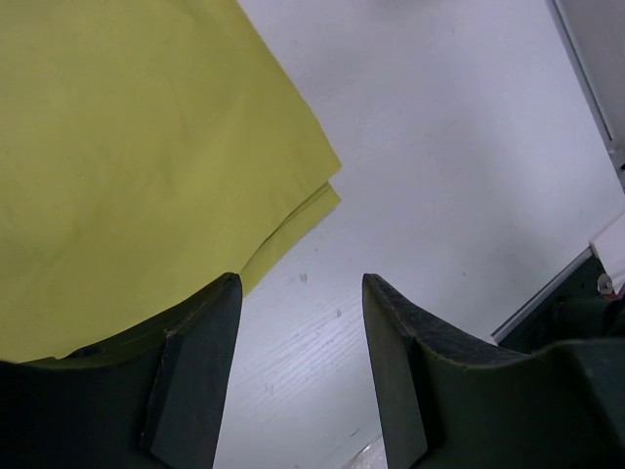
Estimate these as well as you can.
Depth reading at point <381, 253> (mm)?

360 mm.

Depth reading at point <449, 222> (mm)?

396 mm.

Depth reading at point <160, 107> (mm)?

280 mm.

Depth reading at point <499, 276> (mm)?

417 mm.

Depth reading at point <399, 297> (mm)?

115 mm.

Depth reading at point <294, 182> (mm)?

311 mm.

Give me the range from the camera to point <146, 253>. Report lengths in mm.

268 mm.

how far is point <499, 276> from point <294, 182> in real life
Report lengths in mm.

259 mm.

